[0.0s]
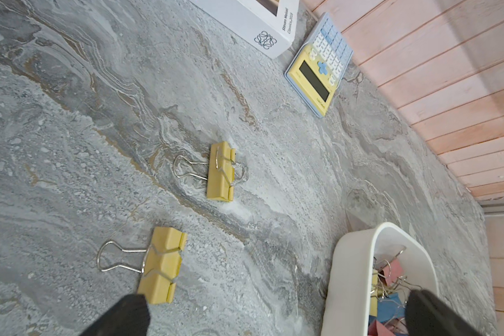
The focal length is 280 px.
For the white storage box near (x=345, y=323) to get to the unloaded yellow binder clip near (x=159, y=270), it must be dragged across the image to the left.
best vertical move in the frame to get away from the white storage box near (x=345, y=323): up
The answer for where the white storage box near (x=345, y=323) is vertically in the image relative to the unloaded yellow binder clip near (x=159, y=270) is down.
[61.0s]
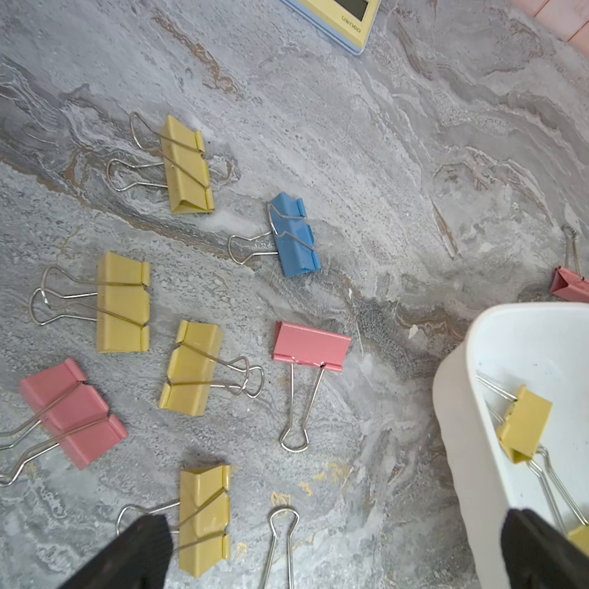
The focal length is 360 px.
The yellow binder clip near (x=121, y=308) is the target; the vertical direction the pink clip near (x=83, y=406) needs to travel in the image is up.
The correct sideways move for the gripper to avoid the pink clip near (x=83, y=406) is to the right.
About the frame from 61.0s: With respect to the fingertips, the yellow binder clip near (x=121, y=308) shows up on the left side of the frame.
